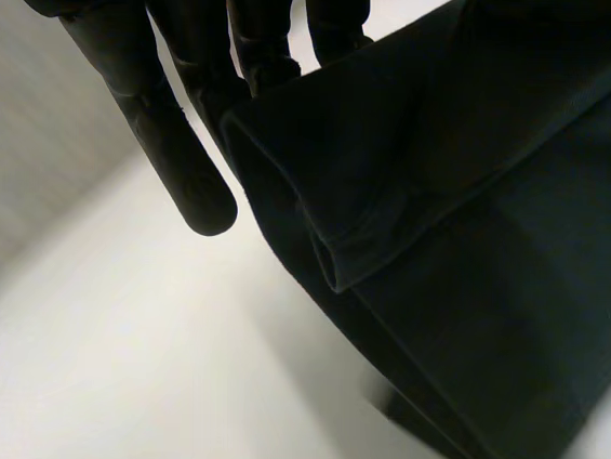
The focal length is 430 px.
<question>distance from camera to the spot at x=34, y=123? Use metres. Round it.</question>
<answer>0.57 m</answer>
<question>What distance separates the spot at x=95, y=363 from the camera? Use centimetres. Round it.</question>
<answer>40 cm</answer>
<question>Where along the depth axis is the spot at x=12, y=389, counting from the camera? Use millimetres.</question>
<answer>442 mm</answer>
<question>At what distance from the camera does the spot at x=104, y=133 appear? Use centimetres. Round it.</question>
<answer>61 cm</answer>
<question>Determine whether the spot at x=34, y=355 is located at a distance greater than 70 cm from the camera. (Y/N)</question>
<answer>N</answer>
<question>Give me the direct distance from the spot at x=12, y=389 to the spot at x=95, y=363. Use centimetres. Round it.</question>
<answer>12 cm</answer>
